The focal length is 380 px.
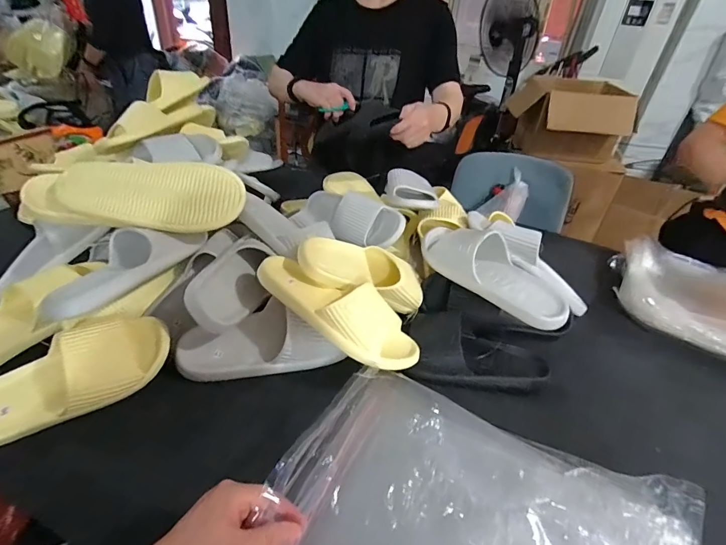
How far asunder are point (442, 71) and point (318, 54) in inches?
13.84

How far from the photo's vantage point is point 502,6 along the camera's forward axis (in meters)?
2.183

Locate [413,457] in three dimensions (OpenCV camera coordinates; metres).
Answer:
(0.060, 0.218, 0.445)

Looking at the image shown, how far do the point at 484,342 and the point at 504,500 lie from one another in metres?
0.238

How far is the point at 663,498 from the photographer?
0.330 m

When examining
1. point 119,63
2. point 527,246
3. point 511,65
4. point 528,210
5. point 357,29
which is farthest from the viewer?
point 511,65

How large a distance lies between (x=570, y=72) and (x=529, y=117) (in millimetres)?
612

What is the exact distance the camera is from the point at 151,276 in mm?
552

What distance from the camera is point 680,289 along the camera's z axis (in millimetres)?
733

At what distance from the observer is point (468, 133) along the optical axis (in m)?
2.084

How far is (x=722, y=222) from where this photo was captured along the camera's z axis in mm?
838

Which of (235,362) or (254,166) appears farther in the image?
(254,166)

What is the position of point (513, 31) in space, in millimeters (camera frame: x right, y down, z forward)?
(882, -1410, 2209)

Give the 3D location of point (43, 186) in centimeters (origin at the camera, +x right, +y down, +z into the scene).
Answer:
(-49.0, -13.1, 57.7)

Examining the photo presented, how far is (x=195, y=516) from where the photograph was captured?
324mm

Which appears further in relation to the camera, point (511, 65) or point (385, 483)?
point (511, 65)

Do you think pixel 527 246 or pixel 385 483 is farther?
pixel 527 246

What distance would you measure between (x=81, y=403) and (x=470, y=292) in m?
0.562

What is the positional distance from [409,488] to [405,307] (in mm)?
297

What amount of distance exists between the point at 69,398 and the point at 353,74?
96.9cm

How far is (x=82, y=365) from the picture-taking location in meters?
0.459

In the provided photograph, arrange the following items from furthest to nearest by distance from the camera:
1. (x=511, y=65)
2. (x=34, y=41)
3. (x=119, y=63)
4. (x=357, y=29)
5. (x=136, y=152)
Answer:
(x=511, y=65) > (x=119, y=63) > (x=34, y=41) > (x=357, y=29) > (x=136, y=152)

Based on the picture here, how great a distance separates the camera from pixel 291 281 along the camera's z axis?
575mm
